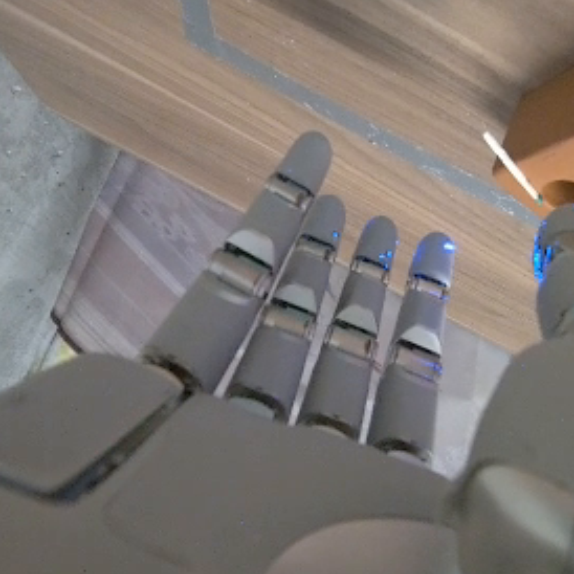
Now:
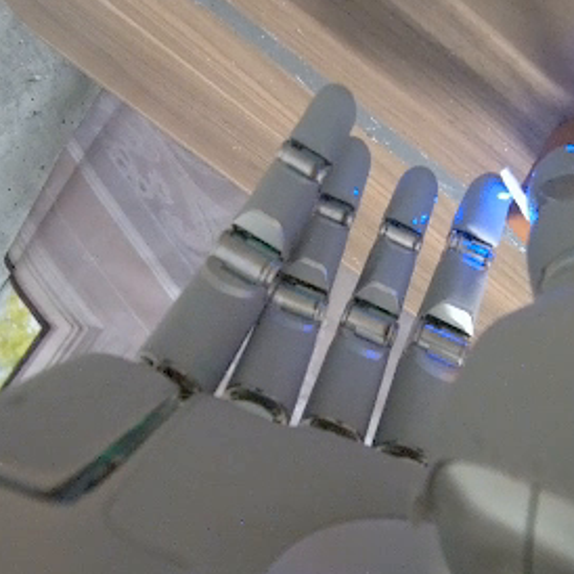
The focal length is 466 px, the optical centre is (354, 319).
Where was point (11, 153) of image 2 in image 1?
[42, 223]
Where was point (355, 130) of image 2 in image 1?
[357, 139]
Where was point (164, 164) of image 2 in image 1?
[183, 208]
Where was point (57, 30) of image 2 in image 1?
[82, 106]
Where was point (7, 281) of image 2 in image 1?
[55, 336]
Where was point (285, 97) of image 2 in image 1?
[295, 123]
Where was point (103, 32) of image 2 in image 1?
[128, 99]
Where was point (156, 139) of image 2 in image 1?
[173, 187]
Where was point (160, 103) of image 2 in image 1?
[177, 153]
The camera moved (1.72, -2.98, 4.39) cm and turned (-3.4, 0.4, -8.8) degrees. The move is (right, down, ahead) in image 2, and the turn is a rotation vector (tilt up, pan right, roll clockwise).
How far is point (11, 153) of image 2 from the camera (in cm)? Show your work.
In image 1: (42, 223)
Lens distortion: small, but non-square pixels can throw off triangulation
Depth ≈ 51.7 cm
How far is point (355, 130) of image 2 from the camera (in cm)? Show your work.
In image 1: (357, 139)
Lens distortion: small, but non-square pixels can throw off triangulation
Depth ≈ 24.5 cm
